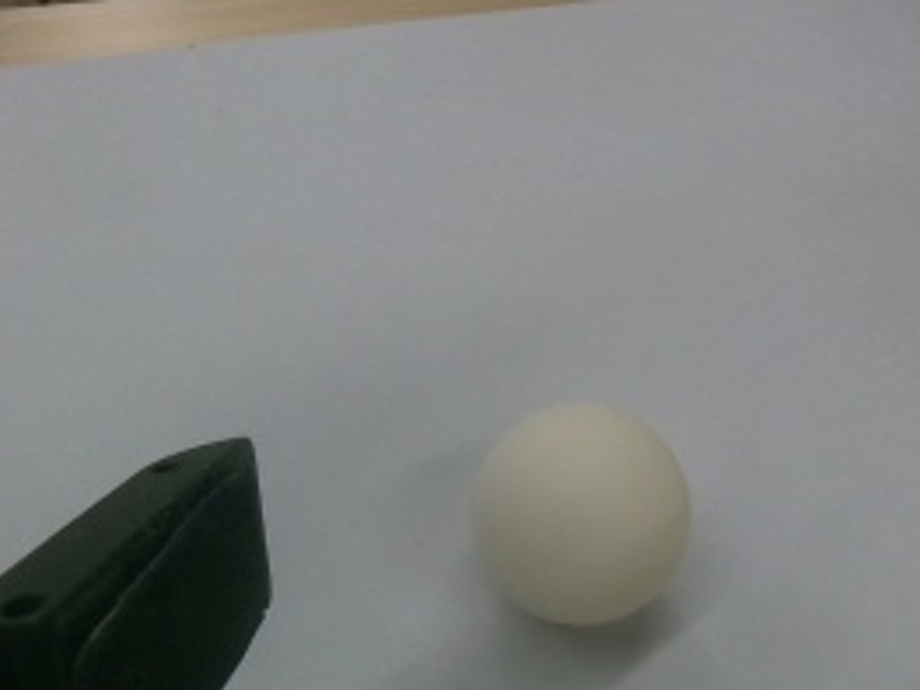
**Determine whether the white ball is wider than 90 mm. Return a boolean.**
False

**What depth does the camera see the white ball at?**
It's about 125 mm away.

